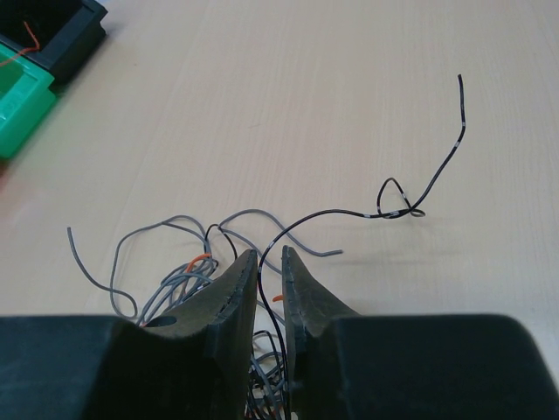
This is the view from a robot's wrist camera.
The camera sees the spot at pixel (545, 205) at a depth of 17 cm.
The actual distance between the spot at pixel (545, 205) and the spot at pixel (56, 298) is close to 34 cm.
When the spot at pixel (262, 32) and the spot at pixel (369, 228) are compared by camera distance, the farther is the spot at pixel (262, 32).
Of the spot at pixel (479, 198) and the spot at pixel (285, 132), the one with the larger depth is the spot at pixel (285, 132).
